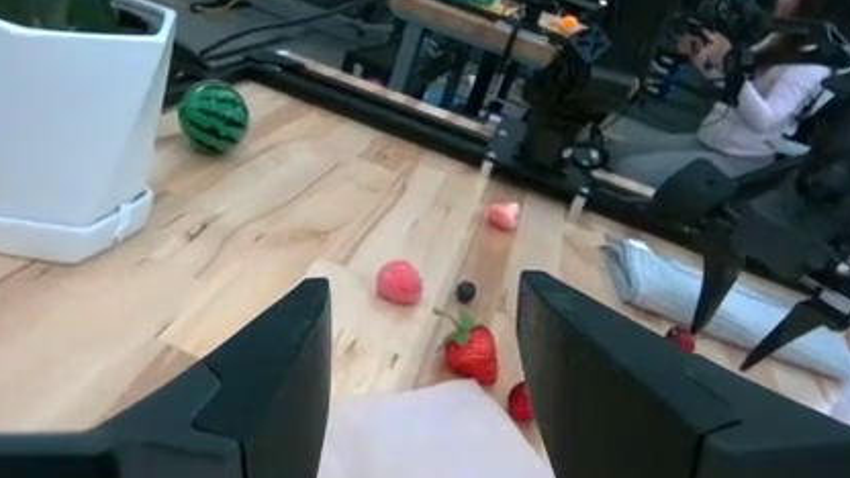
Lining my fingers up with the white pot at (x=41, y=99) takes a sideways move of 6.9 in to the left.
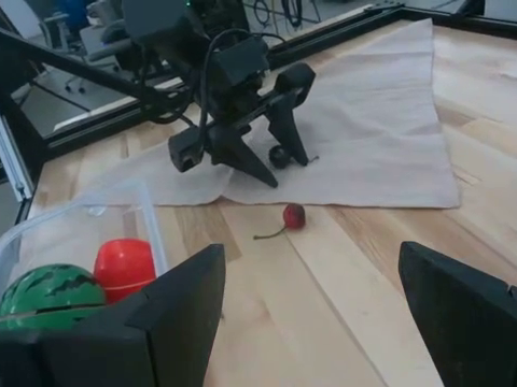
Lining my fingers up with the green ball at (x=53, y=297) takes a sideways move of 5.9 in to the left.
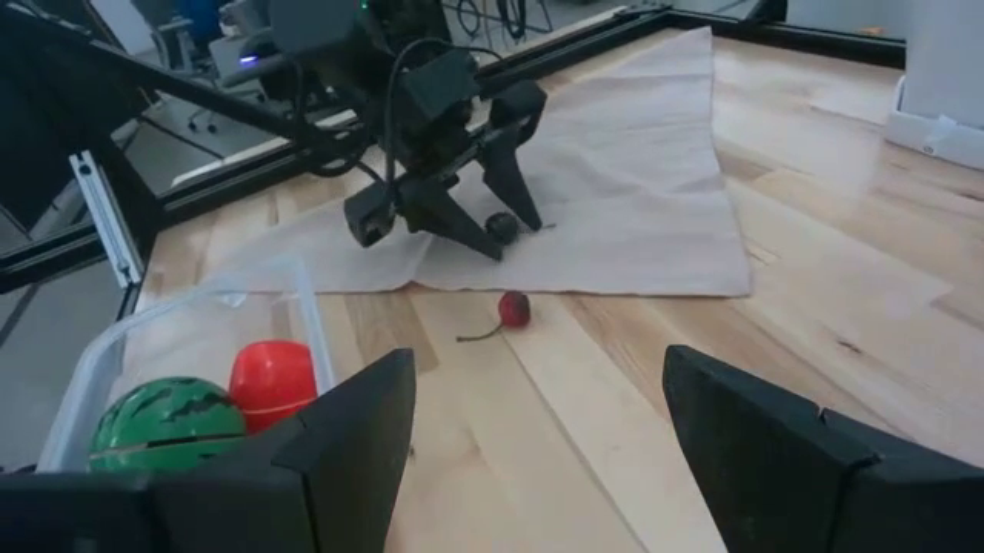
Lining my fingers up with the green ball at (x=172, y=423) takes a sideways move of 5.9 in to the left.
